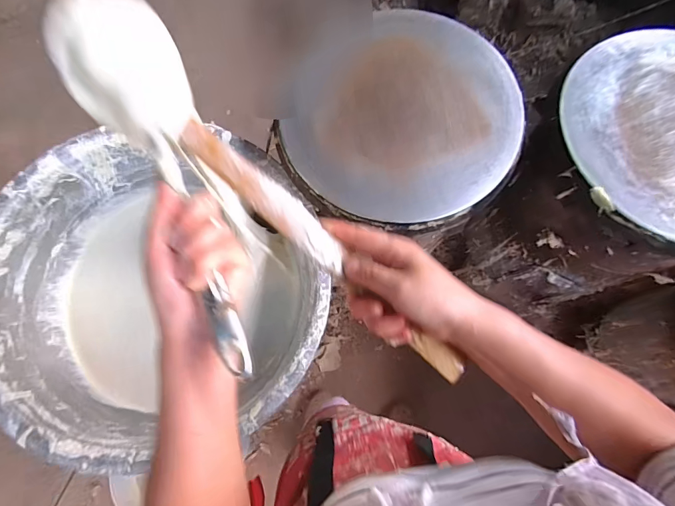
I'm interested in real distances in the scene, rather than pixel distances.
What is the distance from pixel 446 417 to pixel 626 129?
2.266 feet

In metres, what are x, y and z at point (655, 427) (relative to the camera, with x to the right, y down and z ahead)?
(0.236, 0.130, 0.296)

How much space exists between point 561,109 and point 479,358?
0.464 m

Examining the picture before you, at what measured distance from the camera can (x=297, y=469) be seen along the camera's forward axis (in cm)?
58.4

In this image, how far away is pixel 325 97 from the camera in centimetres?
58.6

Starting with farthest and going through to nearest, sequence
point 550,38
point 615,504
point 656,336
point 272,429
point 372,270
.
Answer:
point 550,38 > point 272,429 > point 656,336 > point 372,270 > point 615,504

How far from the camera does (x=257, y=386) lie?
63.1cm

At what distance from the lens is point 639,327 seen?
0.814m

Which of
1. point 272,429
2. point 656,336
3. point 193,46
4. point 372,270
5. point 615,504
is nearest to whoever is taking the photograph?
point 615,504

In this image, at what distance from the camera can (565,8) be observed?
1363mm

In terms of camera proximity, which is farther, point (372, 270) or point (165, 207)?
point (372, 270)

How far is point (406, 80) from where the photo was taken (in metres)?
0.595

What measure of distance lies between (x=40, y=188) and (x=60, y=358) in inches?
11.72

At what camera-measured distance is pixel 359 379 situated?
4.164 ft

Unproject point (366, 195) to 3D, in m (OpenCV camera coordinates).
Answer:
(0.042, -0.085, 0.561)

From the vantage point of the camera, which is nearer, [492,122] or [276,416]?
[492,122]

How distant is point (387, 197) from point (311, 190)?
0.369 feet

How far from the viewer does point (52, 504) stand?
1154 mm

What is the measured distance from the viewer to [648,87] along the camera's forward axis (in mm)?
598

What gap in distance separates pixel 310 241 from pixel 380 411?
1.077 m

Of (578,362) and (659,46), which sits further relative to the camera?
(659,46)

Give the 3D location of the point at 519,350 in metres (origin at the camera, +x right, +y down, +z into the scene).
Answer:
(0.142, 0.076, 0.308)

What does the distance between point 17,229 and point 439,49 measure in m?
0.743
